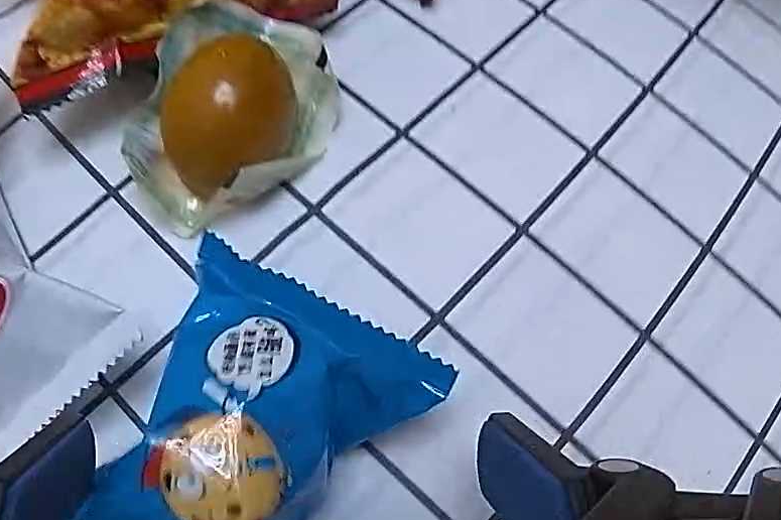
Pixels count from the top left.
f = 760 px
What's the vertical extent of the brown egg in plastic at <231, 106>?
3.1 cm
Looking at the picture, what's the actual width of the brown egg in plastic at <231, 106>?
4.1 cm
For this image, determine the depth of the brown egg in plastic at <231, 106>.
20.2 cm
